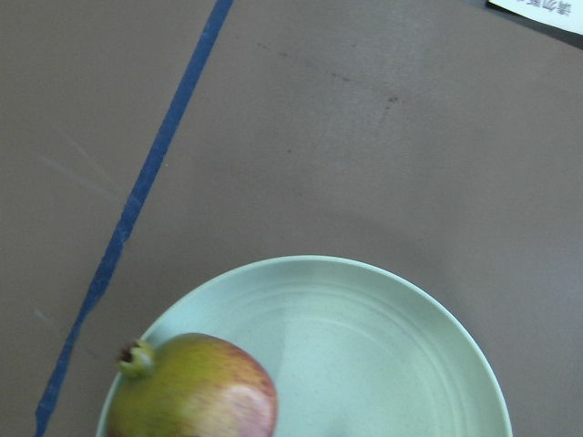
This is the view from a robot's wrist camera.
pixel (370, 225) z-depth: 26.8 cm
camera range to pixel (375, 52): 27.9 cm
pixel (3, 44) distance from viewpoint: 26.9 cm
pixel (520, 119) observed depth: 27.9 cm
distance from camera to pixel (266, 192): 26.8 cm
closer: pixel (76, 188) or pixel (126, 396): Pixel (126, 396)
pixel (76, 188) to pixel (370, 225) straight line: 18.6 cm
